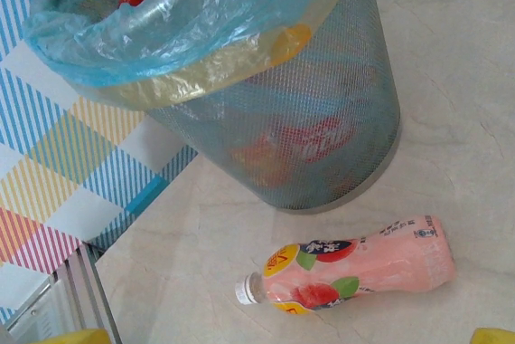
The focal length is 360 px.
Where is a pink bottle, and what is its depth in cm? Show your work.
Position in the image: (305, 278)
Edge pixels: (237, 295), (448, 247)
Span in the image = sqrt((448 - 237)**2 + (295 - 247)**2) = 216 px
Actual span ~ 20.3 cm
Depth = focal length * actual span / span in the image = 360 * 20.3 / 216 = 33.8 cm
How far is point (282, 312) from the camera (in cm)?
38.5
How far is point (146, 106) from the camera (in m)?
0.231
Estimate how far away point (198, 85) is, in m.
0.218
